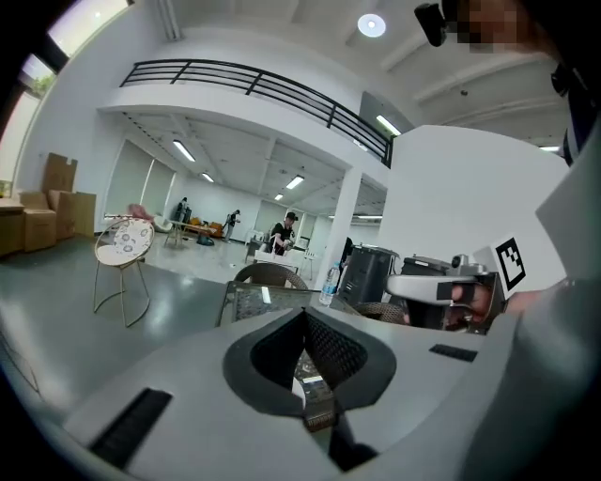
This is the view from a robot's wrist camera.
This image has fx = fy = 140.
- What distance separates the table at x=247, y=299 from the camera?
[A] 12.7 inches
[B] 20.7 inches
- B
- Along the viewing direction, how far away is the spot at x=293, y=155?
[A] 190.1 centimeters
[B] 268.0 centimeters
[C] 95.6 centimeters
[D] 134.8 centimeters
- B
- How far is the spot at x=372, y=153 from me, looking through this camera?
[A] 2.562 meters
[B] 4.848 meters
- A
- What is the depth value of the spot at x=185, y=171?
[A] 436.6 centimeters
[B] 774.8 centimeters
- A
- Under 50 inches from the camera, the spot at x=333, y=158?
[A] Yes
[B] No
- B
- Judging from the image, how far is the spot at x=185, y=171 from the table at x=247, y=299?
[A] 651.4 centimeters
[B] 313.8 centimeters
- A
